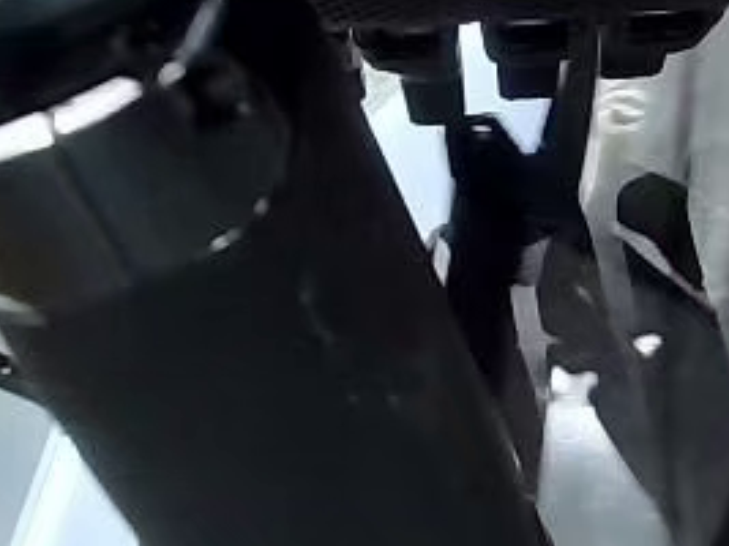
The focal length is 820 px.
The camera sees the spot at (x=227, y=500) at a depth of 6.5 centimeters.
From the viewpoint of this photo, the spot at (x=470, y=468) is 7.0 centimeters away.
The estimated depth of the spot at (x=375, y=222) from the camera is 6.3 centimeters.
